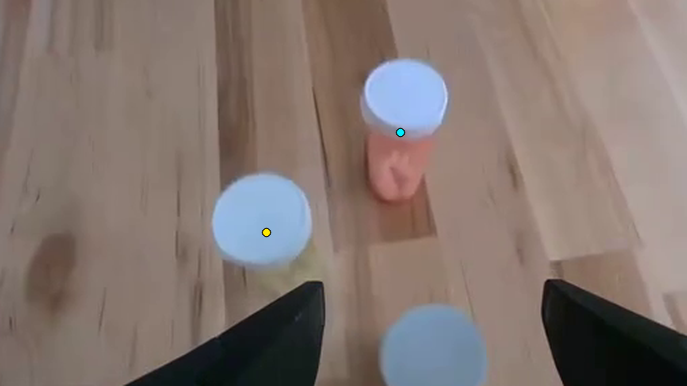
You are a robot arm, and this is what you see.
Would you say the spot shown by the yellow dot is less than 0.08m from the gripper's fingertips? yes
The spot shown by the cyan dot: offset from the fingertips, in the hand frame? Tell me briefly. Should be 0.011m left, 0.035m up and 0.036m forward.
